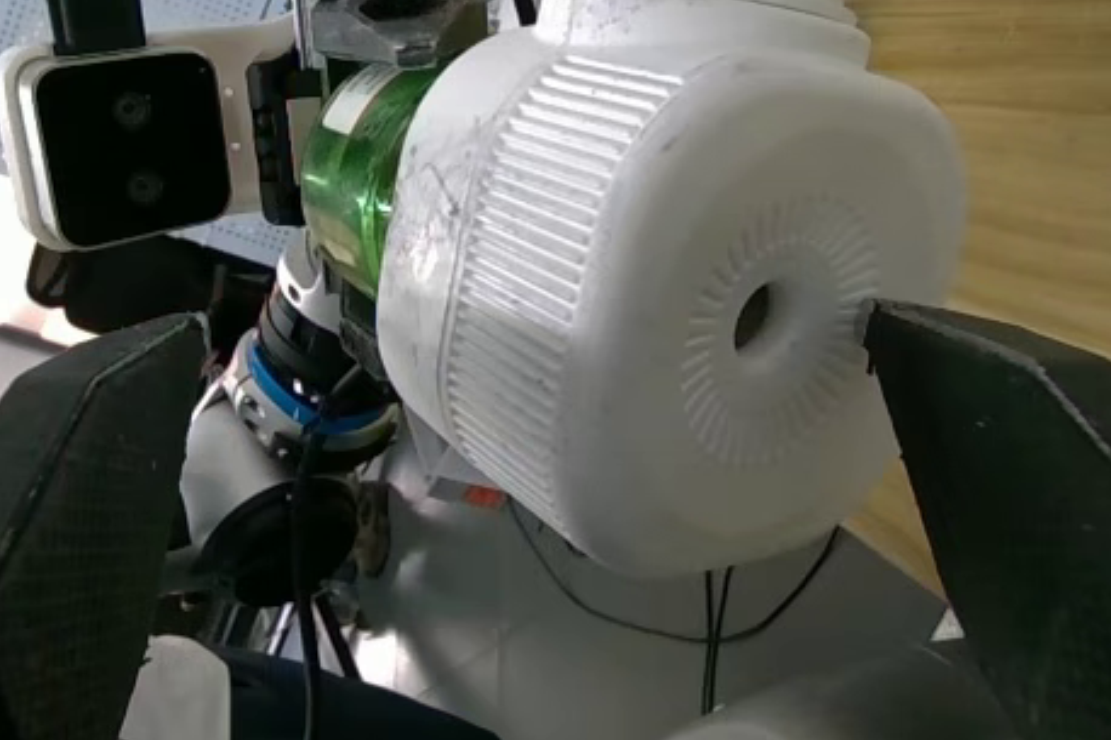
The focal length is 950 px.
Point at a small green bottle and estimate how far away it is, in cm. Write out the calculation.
Position in the image: (350, 129)
Endpoints: (330, 261), (383, 66)
Size in pixels = √((383 − 330)² + (261 − 66)²) = 202 px
Actual size ≈ 4.1 cm
Depth = focal length × actual size ÷ size in pixels = 950 × 4.1 ÷ 202 = 19.3 cm
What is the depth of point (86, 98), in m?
0.214
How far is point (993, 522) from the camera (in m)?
0.080
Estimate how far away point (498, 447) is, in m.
0.104
